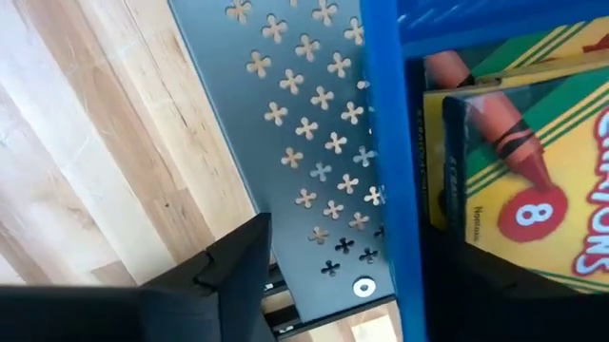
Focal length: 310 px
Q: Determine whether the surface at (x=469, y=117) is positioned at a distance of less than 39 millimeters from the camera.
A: No
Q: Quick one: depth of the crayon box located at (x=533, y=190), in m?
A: 0.093 meters
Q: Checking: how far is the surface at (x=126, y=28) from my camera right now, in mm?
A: 223 millimeters
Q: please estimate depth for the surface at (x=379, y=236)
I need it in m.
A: 0.121 meters
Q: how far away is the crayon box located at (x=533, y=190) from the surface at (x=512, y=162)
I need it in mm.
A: 11 millimeters
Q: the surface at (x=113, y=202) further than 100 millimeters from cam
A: Yes
